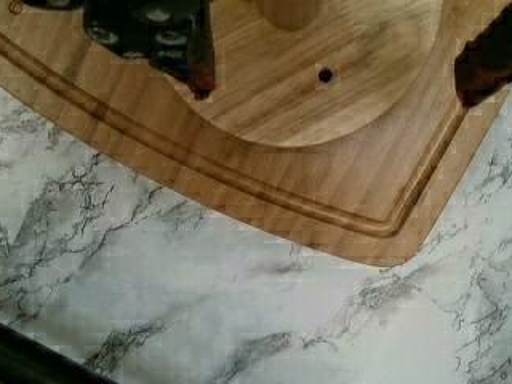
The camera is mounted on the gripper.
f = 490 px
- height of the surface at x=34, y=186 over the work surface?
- 0 millimetres
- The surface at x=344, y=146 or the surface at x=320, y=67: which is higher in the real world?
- the surface at x=320, y=67
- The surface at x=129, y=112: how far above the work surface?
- 16 millimetres
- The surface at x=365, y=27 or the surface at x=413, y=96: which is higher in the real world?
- the surface at x=365, y=27
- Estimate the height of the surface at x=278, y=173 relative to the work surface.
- 19 millimetres
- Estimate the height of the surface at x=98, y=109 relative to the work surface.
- 17 millimetres
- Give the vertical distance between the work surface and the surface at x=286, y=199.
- 18 millimetres
